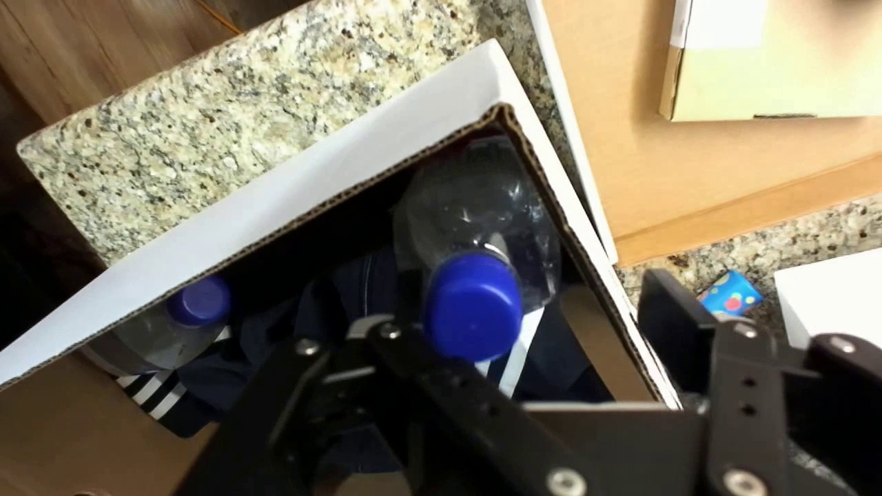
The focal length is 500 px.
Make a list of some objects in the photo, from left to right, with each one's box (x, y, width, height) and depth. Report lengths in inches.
1. open cardboard box: [0, 41, 679, 455]; 14.5 in
2. white box: [0, 40, 679, 367]; 7.4 in
3. clear plastic bottle: [81, 276, 150, 99]; 11.8 in
4. navy striped clothing: [116, 247, 496, 224]; 11.7 in
5. flat brown cardboard box: [528, 0, 354, 265]; 16.6 in
6. flat brown cardboard box: [660, 0, 222, 121]; 13.9 in
7. blue candy wrapper: [697, 270, 66, 47]; 17.3 in
8. white box: [775, 249, 107, 100]; 14.7 in

